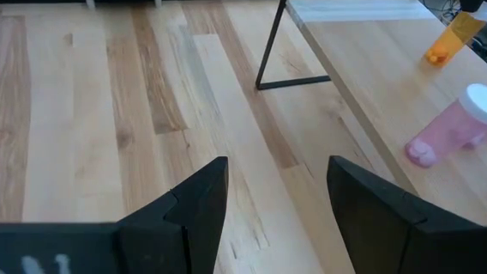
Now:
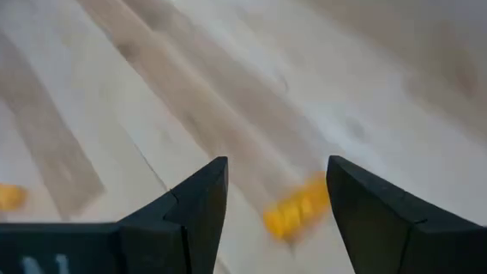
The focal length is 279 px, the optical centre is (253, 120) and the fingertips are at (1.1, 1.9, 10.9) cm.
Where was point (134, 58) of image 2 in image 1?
[123, 146]
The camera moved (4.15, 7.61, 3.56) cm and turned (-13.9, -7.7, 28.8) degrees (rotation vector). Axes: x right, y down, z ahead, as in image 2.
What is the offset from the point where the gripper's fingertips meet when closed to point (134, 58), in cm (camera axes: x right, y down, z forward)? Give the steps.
Match in image 1: (123, 146)
Lens distortion: small
Corrected for the turn = (123, 146) rotated by (13.9, 7.7, -28.8) degrees = (177, 128)
Shift in y = 128 - 58 = 70 px
Pixels from centre = 128 - 120 = 8 px
Depth = (focal length * move down - pixels from centre * move ahead) / shift = (279 * 7.61 - 8 * 3.56) / 70 = (2123.19 - 28.48) / 70 = 2094.71 / 70 = 29.9 cm
Right of the camera ~ -12.9 cm
Down from the camera ~ -6.7 cm
From the fingertips = (right, down, depth) - fingertips = (-12.9, -6.7, 29.9) - (1.1, 1.9, 10.9) = (-14.0, -8.6, 19.0) cm
Between the fingers? no
